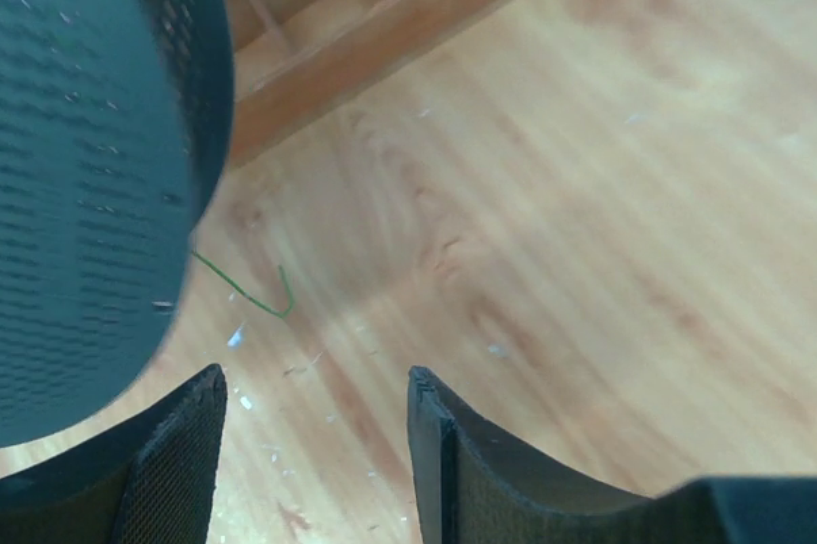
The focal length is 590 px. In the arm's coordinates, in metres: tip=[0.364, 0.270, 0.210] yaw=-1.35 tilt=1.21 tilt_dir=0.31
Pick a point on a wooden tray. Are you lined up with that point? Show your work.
Wooden tray: at (369, 37)
Spot straight below the gripper: (405, 449)
Offset right in the picture ≈ -0.011 m
Offset up in the picture ≈ 0.254 m
Picture right, in the arm's axes = (cos(yaw), sin(yaw)) = (cos(-1.35), sin(-1.35)) = (0.219, -0.976)
Picture up, in the arm's axes = (-sin(yaw), cos(yaw)) = (0.976, 0.219)
Move = offset right × picture right + offset up × picture up = -0.011 × (0.219, -0.976) + 0.254 × (0.976, 0.219) = (0.245, 0.066) m
New position = tip + move = (0.364, 0.270) + (0.245, 0.066) = (0.609, 0.336) m
Distance to move = √(0.245² + 0.066²) = 0.254 m
Lined up (within 0.02 m)? 0.254 ≥ 0.02, so no
